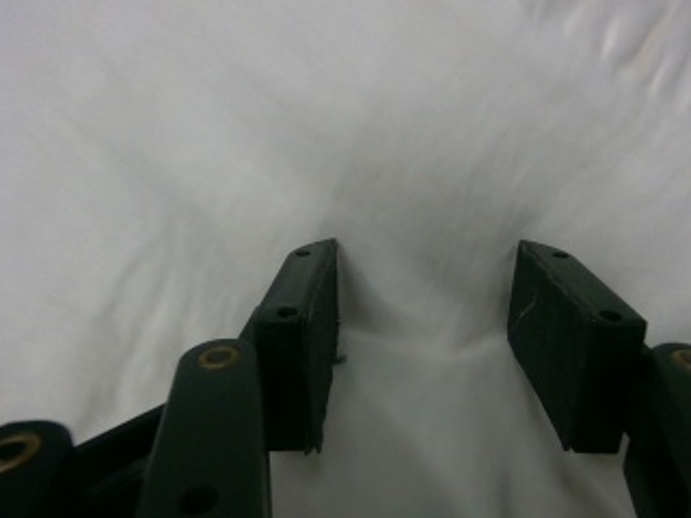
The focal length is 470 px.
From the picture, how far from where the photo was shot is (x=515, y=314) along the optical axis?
0.11 meters

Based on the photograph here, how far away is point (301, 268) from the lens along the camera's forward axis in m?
0.09

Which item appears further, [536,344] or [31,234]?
[31,234]

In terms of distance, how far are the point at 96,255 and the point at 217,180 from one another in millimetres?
48

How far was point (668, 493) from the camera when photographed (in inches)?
2.43

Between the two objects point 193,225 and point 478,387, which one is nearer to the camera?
point 478,387

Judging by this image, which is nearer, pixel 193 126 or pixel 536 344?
pixel 536 344

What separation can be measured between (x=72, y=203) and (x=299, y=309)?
0.13 meters

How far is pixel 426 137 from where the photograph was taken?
137mm

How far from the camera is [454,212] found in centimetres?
12.9

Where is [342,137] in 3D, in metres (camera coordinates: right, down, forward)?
(-0.001, -0.037, 0.144)

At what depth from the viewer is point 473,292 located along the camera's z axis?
12.6 cm

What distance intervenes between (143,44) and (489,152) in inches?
5.79

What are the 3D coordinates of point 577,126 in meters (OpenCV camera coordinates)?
(0.068, -0.039, 0.133)

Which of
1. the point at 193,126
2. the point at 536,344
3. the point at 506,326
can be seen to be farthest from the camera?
the point at 193,126

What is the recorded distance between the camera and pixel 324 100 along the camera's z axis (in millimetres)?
155

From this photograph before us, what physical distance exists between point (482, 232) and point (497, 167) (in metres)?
0.02

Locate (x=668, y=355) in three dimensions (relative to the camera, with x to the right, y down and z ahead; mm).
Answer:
(48, 14, 66)

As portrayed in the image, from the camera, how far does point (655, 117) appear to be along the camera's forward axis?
0.437ft

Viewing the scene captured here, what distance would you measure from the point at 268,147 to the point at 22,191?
0.09m

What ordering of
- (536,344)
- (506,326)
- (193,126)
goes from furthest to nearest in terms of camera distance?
(193,126)
(506,326)
(536,344)

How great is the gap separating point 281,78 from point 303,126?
0.02 metres

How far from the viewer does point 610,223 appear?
0.12m
